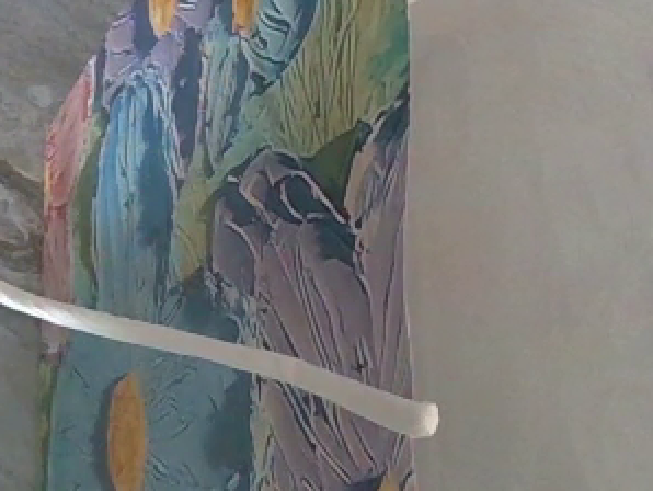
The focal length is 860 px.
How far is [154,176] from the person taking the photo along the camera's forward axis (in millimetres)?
239

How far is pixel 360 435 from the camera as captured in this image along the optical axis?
0.418 ft

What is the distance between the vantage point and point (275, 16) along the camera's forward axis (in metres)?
0.167

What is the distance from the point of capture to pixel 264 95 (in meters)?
0.168

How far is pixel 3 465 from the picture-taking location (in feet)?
1.099

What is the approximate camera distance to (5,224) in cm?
35.7

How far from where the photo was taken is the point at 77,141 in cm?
32.0

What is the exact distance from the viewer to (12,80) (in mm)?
372

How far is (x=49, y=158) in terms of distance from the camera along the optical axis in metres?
0.365
